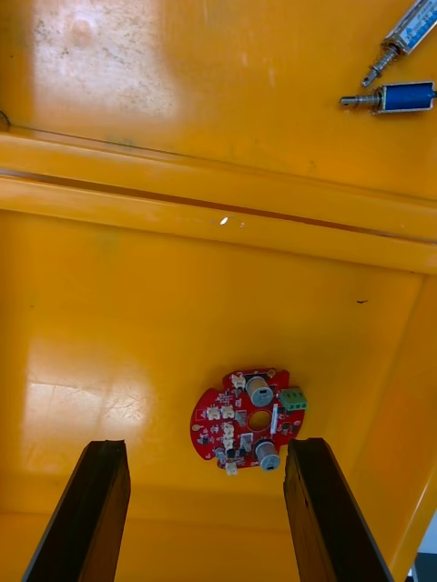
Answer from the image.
Judging by depth only, is the spot at pixel [45, 336] nearer to the viewer than the spot at pixel [388, 76]? (yes/no) -> no
What's the distance to the yellow bin @ [109, 300] from the camera position? No need to be exact. -> ~245 mm
Would the spot at pixel [360, 194] be farther from the viewpoint than the spot at pixel [220, 83]? (yes/no) -> no
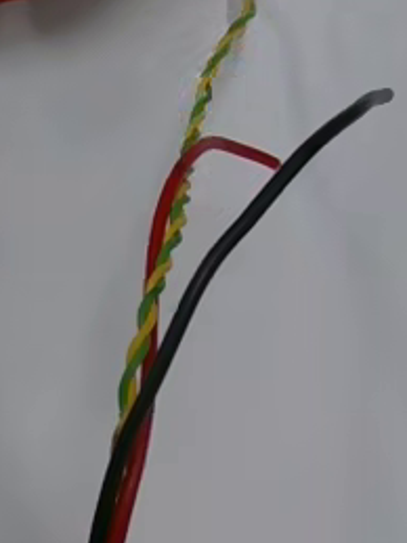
What's the distance to the spot at pixel [63, 443] from the camera position? No need to be exact. -> ~161 mm
